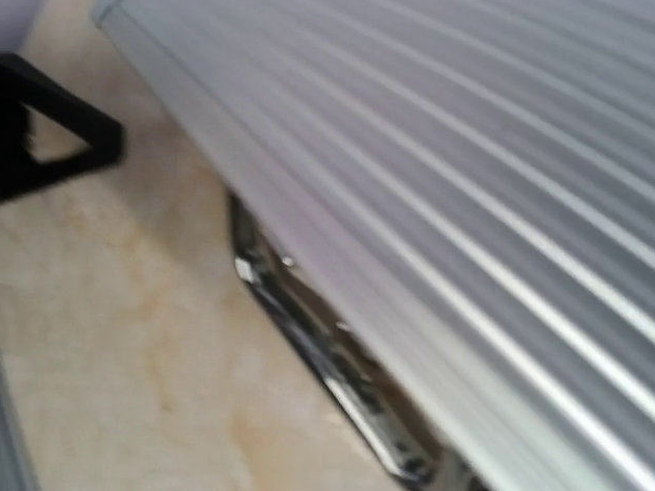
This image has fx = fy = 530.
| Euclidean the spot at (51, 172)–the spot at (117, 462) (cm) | 12.4 |
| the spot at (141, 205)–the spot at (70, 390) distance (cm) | 9.8 |
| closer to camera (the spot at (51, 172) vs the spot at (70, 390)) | spot at (51, 172) |
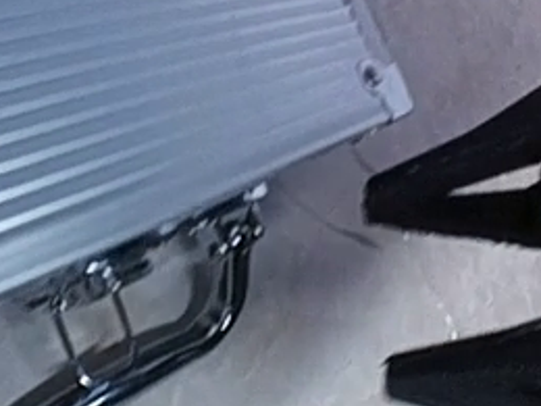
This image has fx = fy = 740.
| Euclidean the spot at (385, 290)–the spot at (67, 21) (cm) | 18.6 |
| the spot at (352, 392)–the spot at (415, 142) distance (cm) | 12.6 |
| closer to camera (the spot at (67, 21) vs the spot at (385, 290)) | spot at (67, 21) |
